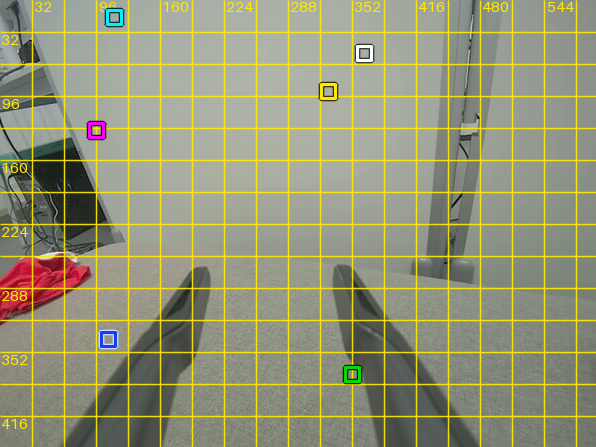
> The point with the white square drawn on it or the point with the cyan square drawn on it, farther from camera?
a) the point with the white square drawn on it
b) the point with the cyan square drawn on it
b) the point with the cyan square drawn on it
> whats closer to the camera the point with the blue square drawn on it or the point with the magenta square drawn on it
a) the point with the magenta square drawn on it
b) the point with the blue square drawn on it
b) the point with the blue square drawn on it
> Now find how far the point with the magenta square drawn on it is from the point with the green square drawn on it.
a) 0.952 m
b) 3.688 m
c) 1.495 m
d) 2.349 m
a) 0.952 m
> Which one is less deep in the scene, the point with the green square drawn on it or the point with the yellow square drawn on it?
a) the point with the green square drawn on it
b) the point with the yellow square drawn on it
a) the point with the green square drawn on it
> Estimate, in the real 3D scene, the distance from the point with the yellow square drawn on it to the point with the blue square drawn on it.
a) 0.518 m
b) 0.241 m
a) 0.518 m
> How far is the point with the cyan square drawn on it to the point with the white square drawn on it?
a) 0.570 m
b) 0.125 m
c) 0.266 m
a) 0.570 m
